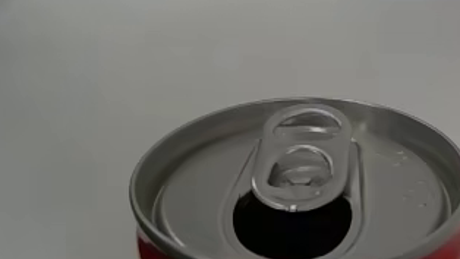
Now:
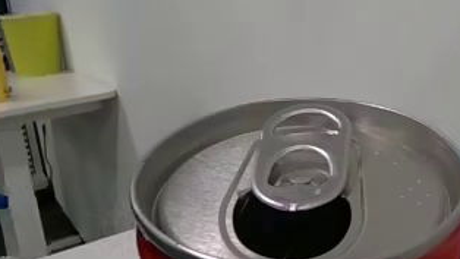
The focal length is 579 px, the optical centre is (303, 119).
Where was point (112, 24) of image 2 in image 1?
out of view
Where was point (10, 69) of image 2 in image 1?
out of view
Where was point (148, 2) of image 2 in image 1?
out of view
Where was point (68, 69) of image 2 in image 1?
out of view
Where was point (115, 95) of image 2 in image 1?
out of view
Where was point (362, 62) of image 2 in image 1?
out of view
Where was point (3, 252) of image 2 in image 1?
out of view
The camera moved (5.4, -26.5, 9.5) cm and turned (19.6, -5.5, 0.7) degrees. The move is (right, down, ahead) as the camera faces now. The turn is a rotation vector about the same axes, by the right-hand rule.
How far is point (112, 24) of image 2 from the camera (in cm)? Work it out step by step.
Same point in image 1: out of view, so can't triangulate
Depth by eye ≈ 156.6 cm
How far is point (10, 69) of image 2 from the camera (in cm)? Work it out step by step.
Same point in image 1: out of view, so can't triangulate
Depth by eye ≈ 220.9 cm
